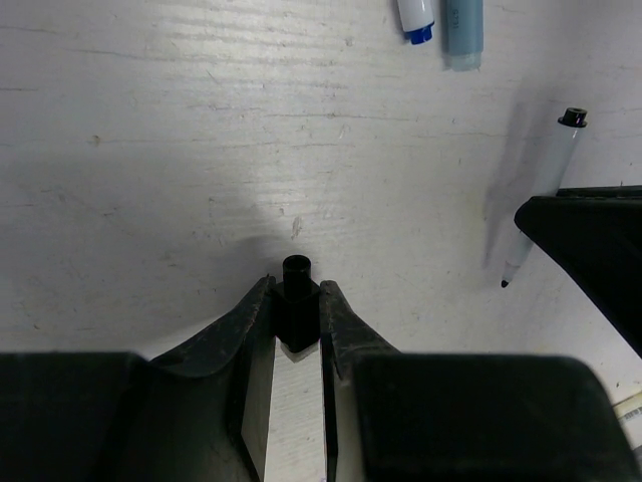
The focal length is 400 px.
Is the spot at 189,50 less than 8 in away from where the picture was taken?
Yes.
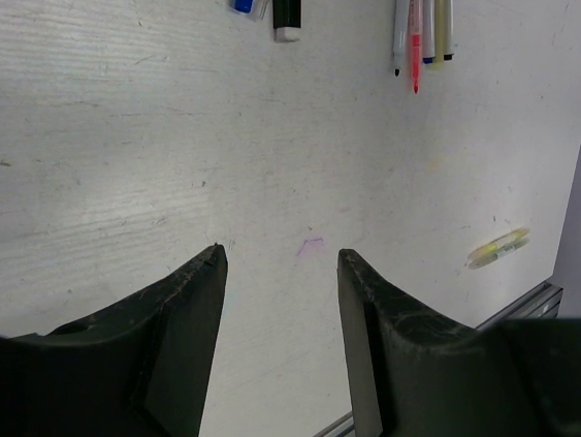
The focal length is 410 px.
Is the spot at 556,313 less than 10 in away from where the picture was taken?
No.
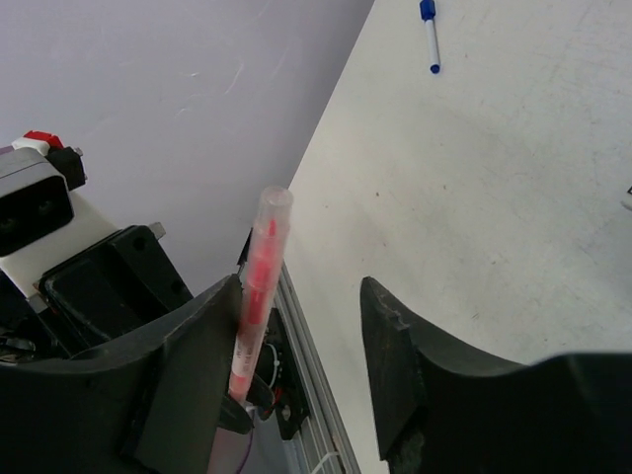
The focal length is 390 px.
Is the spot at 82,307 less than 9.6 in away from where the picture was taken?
Yes.
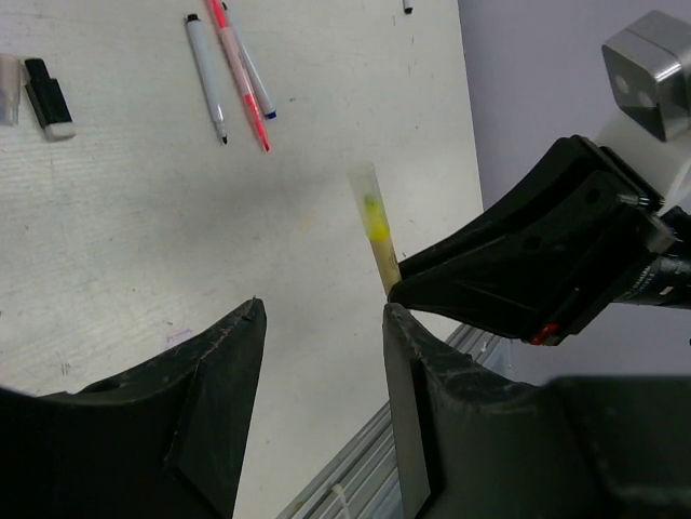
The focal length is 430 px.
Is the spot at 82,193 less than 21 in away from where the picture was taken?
Yes.
